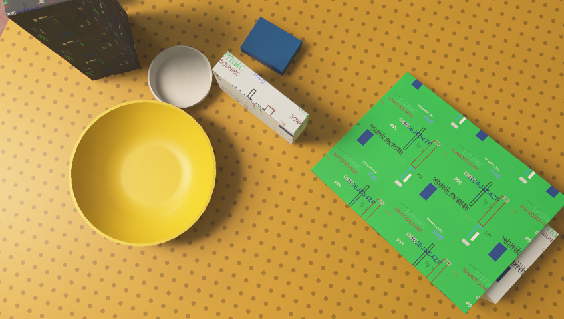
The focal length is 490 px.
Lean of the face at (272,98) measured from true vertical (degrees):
90
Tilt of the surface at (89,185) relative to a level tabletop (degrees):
48
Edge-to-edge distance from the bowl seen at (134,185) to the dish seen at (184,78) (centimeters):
1.1
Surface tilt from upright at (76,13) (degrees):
0
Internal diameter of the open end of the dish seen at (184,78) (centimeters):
7.1
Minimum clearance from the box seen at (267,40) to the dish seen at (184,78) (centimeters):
4.1
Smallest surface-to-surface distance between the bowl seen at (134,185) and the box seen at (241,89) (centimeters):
5.0
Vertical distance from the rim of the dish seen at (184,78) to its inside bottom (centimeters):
1.6
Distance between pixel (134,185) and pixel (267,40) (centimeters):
22.8
